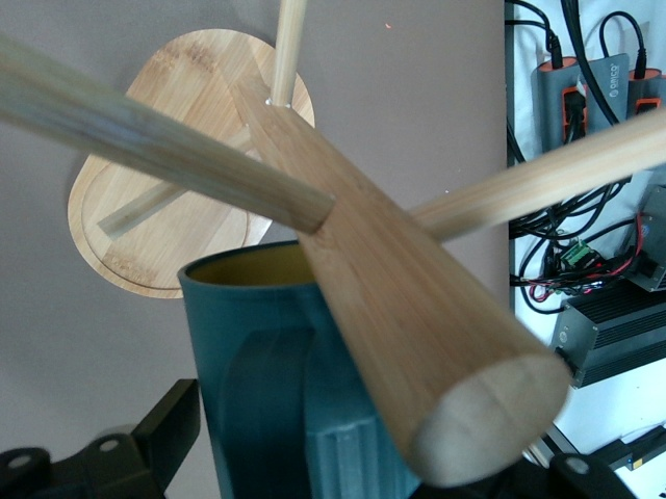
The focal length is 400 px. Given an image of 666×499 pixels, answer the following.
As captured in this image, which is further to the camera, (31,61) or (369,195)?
(369,195)

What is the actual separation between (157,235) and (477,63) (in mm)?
293

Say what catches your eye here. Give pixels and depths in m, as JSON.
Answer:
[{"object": "cup", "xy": [259, 353], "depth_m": 0.098}]

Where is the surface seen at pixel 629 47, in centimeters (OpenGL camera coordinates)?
(27.3, 19.3, -37.4)

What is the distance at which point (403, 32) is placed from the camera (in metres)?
0.303

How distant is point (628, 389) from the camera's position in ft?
2.371

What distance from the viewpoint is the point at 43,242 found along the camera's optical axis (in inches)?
11.76

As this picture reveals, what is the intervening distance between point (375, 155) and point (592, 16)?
228 mm

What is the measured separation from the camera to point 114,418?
39.9 cm

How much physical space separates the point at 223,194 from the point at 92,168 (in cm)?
25.4

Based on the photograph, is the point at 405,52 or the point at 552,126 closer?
the point at 405,52

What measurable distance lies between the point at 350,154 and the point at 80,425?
367mm

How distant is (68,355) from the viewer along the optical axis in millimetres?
350

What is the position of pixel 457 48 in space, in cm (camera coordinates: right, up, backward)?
(9.7, 16.5, -32.1)

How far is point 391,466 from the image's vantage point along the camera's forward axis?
107 mm

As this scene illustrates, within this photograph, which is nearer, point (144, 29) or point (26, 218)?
point (144, 29)

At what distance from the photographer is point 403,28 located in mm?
302

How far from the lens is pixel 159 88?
10.41 inches
